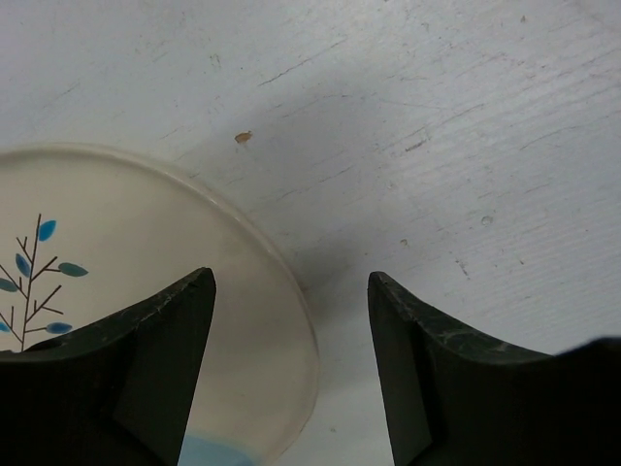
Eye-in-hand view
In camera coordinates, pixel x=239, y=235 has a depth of 0.16 m.
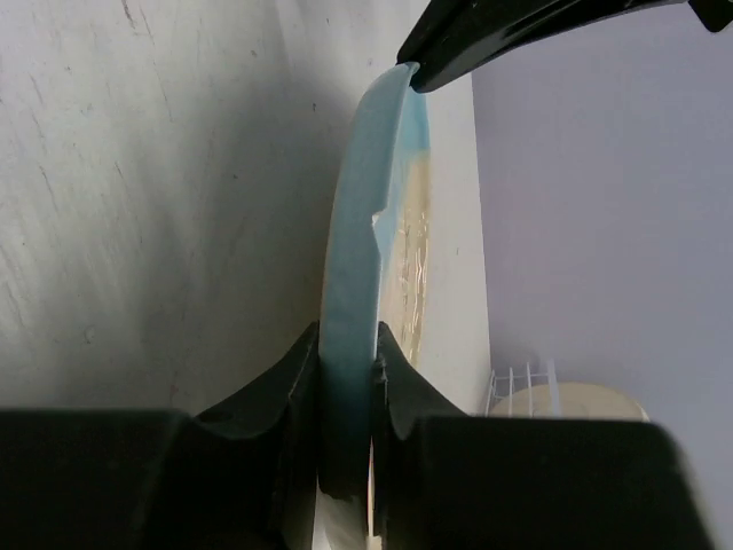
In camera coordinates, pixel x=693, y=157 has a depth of 0.55 m.
